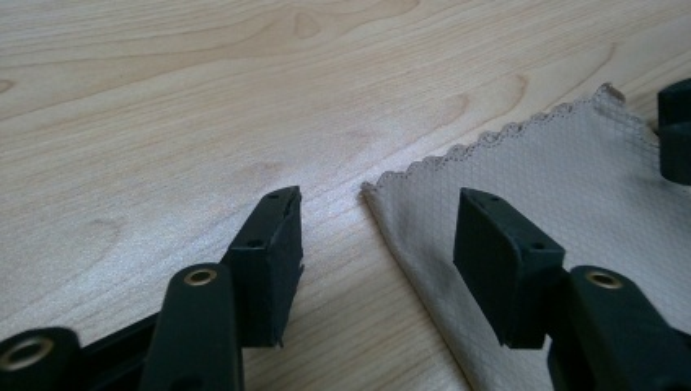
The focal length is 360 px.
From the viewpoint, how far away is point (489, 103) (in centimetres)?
14.7

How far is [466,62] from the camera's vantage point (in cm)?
15.5

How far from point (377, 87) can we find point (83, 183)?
107 millimetres

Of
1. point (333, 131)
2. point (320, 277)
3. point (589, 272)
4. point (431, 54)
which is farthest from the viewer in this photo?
point (431, 54)

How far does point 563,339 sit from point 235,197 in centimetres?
9.3

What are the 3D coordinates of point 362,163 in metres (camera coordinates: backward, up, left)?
(-0.126, 0.011, -0.006)

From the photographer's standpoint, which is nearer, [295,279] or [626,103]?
[295,279]

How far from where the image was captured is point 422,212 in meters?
0.121

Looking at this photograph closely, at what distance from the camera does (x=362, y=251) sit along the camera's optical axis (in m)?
0.112

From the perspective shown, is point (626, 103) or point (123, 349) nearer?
point (123, 349)

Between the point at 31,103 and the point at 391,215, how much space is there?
12.5 cm

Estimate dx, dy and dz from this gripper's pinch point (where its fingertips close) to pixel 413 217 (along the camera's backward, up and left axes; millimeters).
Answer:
(-7, 0, -13)

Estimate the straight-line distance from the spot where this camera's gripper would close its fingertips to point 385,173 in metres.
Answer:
0.020

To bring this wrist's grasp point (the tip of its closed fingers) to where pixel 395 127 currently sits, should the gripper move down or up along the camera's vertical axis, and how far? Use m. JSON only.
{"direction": "up", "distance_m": 0.033}

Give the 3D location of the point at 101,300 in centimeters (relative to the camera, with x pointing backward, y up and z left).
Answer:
(-9.5, -2.8, 6.6)

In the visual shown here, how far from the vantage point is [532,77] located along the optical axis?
15.8cm

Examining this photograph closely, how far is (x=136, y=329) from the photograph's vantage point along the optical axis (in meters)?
0.067

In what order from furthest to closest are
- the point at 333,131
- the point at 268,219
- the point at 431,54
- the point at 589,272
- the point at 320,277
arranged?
the point at 431,54 → the point at 333,131 → the point at 320,277 → the point at 268,219 → the point at 589,272

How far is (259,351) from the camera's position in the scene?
0.096m

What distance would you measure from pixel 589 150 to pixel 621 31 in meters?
0.088

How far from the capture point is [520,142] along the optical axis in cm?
14.1

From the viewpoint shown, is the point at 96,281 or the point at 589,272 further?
the point at 96,281

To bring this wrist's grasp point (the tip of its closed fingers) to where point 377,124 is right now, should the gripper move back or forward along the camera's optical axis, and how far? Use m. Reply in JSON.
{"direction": "forward", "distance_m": 0.020}

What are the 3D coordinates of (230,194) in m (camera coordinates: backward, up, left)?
(-0.114, 0.000, 0.037)

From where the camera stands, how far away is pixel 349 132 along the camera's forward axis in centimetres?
13.0

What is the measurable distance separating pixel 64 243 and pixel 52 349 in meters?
0.058

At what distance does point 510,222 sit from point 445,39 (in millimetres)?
117
